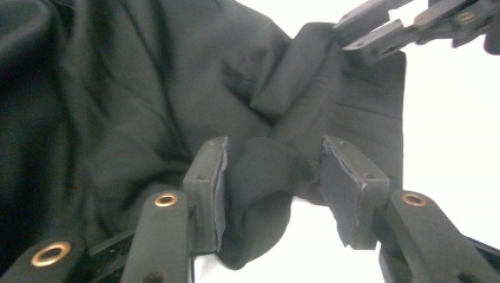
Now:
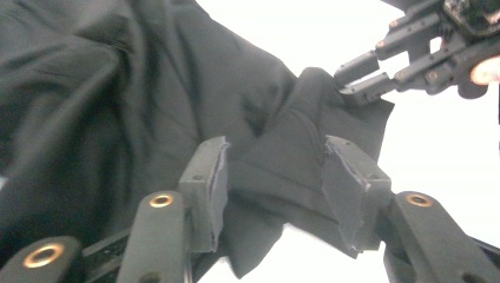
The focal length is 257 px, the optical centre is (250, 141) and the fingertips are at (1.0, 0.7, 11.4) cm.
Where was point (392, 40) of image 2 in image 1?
out of view
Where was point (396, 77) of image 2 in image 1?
[415, 22]
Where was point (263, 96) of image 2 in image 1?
[249, 60]
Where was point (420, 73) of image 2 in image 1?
[446, 15]
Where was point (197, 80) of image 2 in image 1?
[166, 44]
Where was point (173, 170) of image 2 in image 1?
[133, 154]
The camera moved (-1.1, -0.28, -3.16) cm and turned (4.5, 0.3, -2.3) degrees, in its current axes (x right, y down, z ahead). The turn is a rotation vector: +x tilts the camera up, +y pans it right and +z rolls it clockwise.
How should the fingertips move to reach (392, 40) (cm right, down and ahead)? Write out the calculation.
In image 1: out of view, so can't triangulate
Depth by eye ≈ 22.4 cm
Right of the camera ≈ 12.5 cm
Down from the camera ≈ -8.9 cm
Offset = (right, down, depth) - fingertips = (12.5, -8.9, 22.4) - (1.0, 0.7, 11.4) = (11.5, -9.6, 11.0) cm
Is that point where the fingertips would close? no
